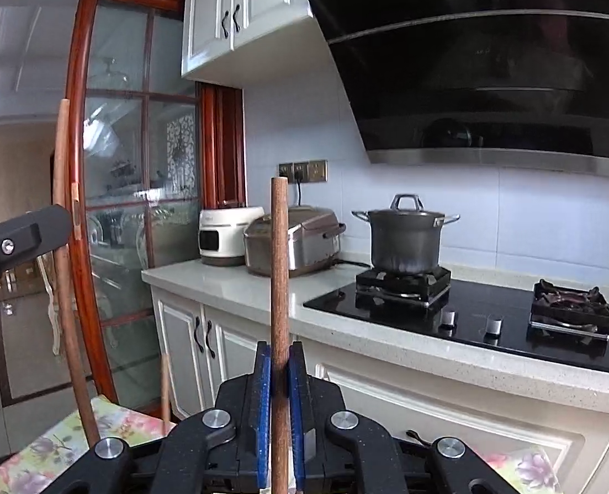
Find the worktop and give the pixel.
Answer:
[16,473]

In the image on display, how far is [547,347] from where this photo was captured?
516 millimetres

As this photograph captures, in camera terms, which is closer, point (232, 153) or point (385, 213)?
point (385, 213)

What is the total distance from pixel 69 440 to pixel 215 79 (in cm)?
148.9

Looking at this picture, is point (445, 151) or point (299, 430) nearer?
point (299, 430)

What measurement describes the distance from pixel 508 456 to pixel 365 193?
102.5 cm

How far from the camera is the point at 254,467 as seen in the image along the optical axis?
0.201 ft

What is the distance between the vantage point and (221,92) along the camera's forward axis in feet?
5.164

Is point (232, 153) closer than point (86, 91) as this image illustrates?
No

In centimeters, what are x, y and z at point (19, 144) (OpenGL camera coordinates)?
(-421.4, 166.4, -362.1)

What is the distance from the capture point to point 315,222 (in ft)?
3.679

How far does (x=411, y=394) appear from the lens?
61.4 centimetres

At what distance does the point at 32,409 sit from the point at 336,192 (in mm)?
2040

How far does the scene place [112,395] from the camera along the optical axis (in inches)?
48.80

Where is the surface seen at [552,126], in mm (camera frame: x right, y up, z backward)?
(670, 333, -695)

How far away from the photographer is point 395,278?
0.846 meters

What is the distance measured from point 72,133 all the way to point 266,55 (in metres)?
0.813

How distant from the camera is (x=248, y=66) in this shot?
1278 millimetres
